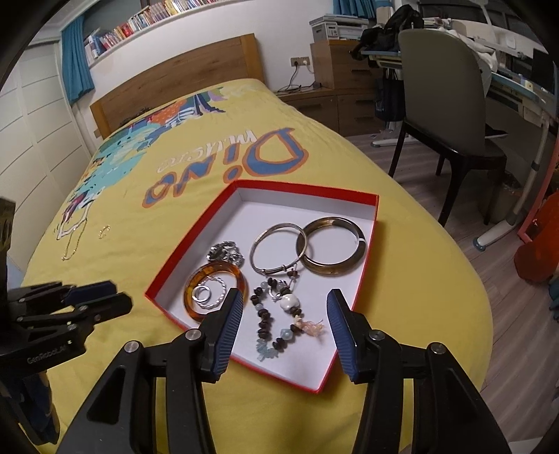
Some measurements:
Of the point at column 450, row 196 and the point at column 112, row 229, the shallower in depth is the point at column 112, row 229.
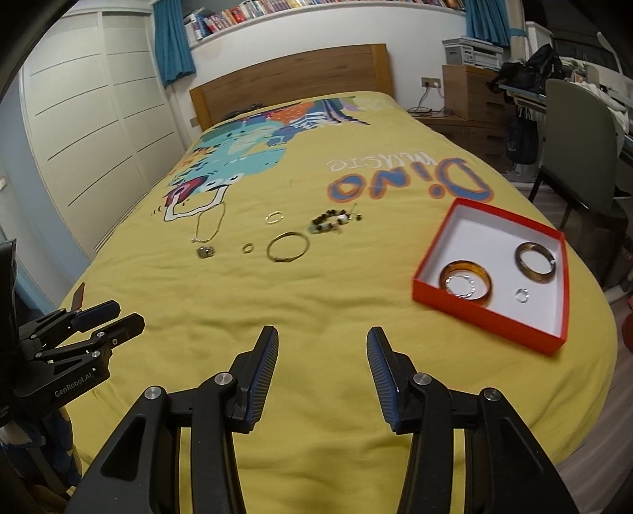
Of the point at column 402, row 211 and the point at column 323, row 105, the shallower in depth is the point at column 402, row 211.
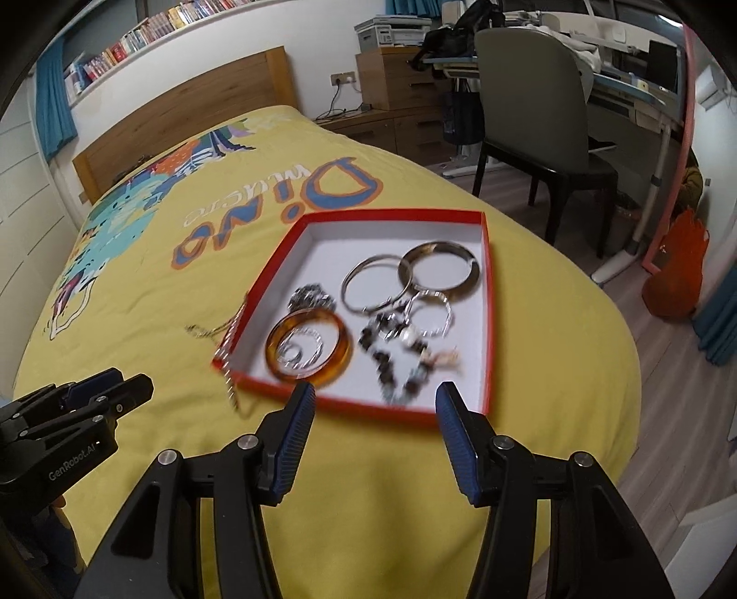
Of the point at column 359, row 78 and the point at column 219, row 381, the shallower in depth is the point at column 219, row 381.
